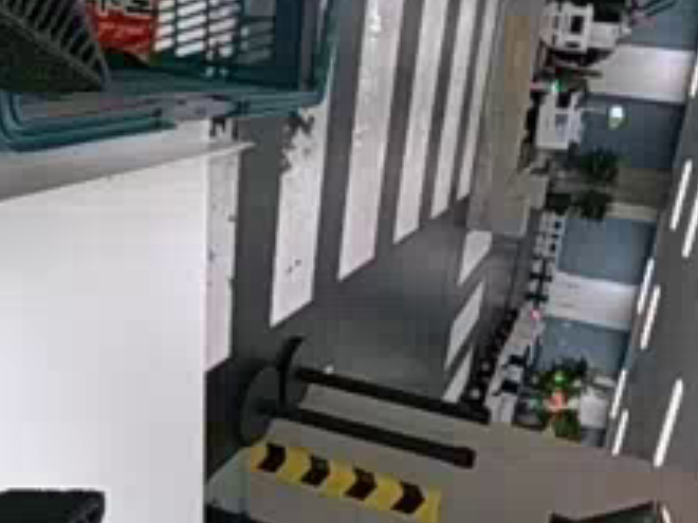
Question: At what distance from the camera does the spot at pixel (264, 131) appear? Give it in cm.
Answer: 240.0 cm

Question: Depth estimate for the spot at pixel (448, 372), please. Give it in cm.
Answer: 757.1 cm

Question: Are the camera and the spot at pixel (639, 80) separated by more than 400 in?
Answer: Yes

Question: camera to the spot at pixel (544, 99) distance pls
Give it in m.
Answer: 8.780 m

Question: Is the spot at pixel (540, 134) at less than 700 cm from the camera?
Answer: No

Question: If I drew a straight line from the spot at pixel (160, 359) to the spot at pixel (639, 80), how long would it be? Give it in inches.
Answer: 606.8 in

